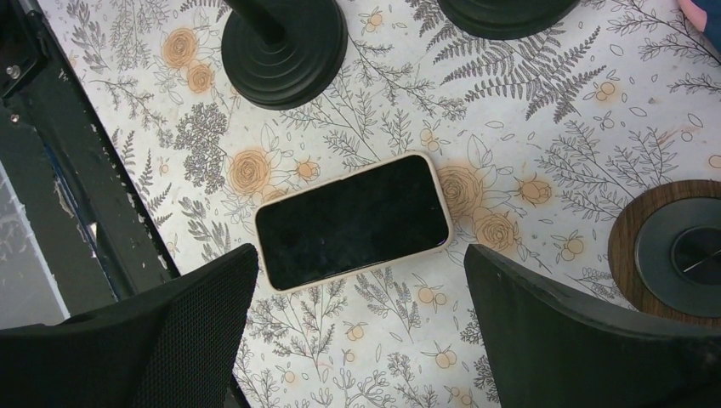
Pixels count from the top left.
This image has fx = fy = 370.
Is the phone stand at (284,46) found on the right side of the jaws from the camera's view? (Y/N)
N

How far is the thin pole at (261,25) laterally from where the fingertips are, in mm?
77 millimetres to the left

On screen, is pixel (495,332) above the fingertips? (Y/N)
N

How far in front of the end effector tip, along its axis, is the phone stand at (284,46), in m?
0.209 metres

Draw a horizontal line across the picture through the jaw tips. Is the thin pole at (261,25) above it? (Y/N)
Y

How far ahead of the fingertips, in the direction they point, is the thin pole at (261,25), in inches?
7.9 inches

